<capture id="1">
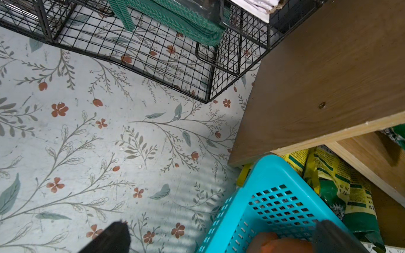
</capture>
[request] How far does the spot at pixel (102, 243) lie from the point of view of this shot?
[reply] 3.2 inches.
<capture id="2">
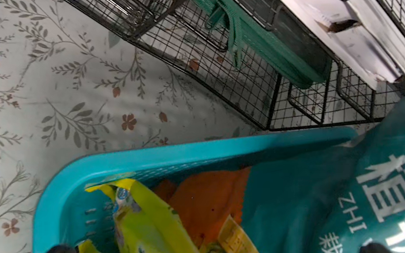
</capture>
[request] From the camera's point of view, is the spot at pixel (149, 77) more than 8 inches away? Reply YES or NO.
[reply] YES.
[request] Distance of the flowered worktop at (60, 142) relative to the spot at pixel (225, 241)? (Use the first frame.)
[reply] 8.1 inches.
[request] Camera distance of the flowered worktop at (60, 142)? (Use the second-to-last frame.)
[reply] 9.4 inches.
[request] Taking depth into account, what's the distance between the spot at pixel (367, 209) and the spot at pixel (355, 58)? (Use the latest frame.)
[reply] 6.0 inches.
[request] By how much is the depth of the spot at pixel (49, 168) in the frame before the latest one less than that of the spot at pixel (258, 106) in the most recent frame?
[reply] 7.3 inches.
